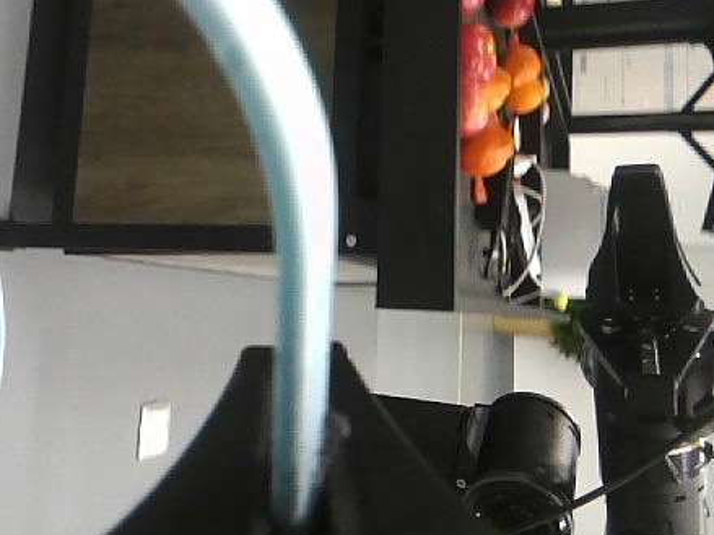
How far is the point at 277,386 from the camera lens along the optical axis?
3.50 inches

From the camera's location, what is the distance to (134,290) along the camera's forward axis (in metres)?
1.745

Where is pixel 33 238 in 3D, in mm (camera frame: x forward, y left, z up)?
(1333, 552, 48)

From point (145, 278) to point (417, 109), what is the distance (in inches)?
37.49

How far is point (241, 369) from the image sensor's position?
105mm

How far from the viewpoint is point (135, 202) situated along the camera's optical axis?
4.084 feet

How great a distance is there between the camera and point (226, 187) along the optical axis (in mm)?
1193

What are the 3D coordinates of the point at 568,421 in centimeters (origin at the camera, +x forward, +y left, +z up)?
(53.6, -13.4, -9.8)

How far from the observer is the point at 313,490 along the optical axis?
3.63 inches

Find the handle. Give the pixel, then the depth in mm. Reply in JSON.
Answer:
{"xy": [274, 152], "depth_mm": 77}

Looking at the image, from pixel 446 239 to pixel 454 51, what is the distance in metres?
0.245

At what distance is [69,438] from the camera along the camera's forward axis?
1.544 meters

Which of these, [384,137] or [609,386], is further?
[384,137]

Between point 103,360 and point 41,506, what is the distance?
0.992 ft

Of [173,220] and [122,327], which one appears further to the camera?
[122,327]

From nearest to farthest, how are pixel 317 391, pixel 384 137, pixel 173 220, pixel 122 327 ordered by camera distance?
pixel 317 391 → pixel 384 137 → pixel 173 220 → pixel 122 327

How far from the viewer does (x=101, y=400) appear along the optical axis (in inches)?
64.69

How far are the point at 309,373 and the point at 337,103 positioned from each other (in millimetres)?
1094
